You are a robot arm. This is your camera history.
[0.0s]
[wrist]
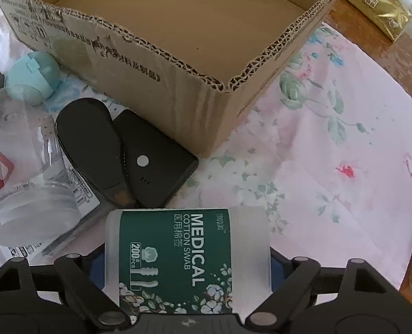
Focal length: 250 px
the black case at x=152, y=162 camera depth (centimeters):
16.3
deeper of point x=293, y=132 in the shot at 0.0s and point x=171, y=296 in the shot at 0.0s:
point x=293, y=132 in the shot at 0.0s
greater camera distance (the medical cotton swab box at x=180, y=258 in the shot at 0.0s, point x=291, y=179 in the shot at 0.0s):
point x=291, y=179 in the shot at 0.0s
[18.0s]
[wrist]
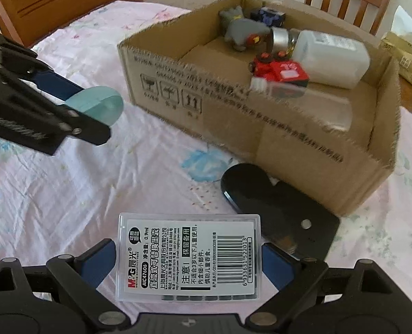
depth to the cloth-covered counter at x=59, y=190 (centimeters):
20.7
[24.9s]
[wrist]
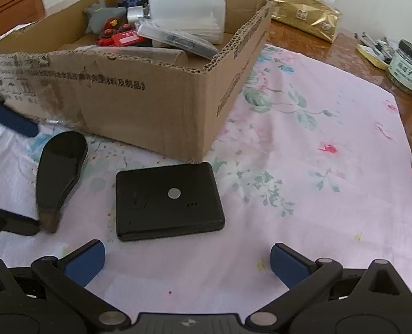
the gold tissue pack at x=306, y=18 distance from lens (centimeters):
38.2
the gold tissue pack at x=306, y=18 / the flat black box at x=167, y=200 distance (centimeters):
42.3
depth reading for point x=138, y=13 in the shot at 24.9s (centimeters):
26.9
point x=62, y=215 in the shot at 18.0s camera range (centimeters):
19.3
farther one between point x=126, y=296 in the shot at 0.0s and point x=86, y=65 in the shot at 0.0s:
point x=86, y=65 in the shot at 0.0s
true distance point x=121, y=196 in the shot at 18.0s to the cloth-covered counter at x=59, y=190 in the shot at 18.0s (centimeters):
6.4
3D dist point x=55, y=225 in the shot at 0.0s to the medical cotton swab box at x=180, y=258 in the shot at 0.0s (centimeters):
7.1
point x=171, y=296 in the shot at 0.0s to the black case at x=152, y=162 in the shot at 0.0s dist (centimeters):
8.9
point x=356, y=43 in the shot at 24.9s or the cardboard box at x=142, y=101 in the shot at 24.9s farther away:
point x=356, y=43 in the shot at 24.9s
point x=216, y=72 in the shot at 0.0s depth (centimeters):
18.7
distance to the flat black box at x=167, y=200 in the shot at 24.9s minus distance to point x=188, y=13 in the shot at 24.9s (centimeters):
-7.9
